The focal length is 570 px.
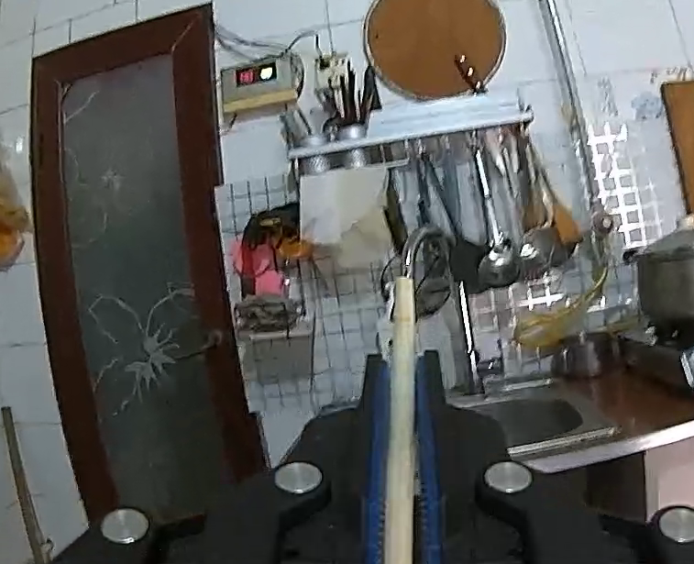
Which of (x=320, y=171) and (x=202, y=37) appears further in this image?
(x=202, y=37)

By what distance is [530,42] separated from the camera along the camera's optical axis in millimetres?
1339

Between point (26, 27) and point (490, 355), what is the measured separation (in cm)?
177.9

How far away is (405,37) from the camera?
1.364m

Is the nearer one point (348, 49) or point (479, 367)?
point (479, 367)

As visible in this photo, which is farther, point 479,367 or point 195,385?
point 195,385

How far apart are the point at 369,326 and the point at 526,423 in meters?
0.518

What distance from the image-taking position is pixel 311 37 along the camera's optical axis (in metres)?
1.412

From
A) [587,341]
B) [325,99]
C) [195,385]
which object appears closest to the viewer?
[587,341]

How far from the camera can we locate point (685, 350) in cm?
86.1

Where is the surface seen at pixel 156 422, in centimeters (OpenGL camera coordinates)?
(-55.1, -41.0, -153.3)

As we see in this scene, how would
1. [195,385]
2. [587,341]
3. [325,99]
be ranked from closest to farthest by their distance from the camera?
[587,341] < [325,99] < [195,385]

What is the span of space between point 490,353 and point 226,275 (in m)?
0.699

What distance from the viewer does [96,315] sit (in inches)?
60.91

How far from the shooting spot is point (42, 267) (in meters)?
1.560

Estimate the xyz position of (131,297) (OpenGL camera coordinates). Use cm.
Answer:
(-61.3, -5.4, -152.9)

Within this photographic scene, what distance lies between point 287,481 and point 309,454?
1.1 centimetres

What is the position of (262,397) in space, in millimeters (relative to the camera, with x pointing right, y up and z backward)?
(-223, -305, -1457)

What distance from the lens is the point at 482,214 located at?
1282 mm

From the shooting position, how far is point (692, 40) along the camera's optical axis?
1.275m

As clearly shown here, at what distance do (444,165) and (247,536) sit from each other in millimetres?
1313

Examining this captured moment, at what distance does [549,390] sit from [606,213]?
46.1 cm

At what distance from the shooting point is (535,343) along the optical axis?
1293 millimetres
